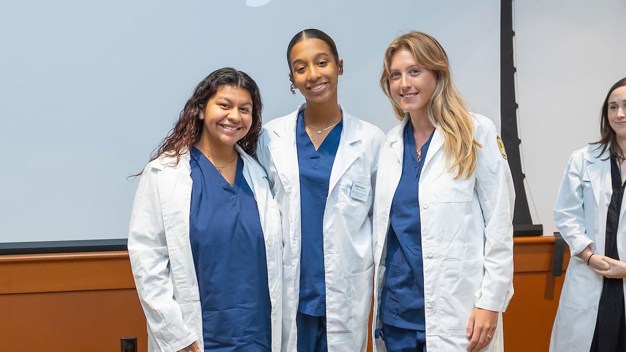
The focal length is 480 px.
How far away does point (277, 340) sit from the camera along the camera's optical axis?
4.91ft

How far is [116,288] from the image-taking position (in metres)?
2.17

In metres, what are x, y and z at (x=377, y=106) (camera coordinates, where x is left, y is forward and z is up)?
(-0.34, 2.49, 0.36)

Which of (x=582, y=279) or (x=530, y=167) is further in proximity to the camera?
(x=530, y=167)

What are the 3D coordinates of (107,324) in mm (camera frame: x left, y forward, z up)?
(943, 2193, -681)

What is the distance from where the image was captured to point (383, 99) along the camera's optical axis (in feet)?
8.18

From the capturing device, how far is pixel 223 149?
1573 mm

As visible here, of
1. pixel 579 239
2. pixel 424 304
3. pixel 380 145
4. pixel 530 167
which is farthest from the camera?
pixel 530 167

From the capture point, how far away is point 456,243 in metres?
1.40

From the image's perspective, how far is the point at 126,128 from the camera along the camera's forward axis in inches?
88.8

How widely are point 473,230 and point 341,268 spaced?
0.43m

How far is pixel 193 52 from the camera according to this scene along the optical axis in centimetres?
230

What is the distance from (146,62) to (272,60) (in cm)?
60

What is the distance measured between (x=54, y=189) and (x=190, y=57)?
0.88 m

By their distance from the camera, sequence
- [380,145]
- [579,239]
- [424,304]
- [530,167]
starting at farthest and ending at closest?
[530,167] → [579,239] → [380,145] → [424,304]

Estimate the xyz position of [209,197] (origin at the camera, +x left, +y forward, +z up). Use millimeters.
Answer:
(316, 1459, -65)

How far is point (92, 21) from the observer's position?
2201mm

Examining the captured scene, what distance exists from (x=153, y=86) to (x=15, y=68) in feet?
1.95

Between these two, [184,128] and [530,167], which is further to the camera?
[530,167]

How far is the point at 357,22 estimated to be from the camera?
2.46 m

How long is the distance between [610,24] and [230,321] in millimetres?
2666

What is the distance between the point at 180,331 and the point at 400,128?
3.08 ft

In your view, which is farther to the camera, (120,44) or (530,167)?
(530,167)
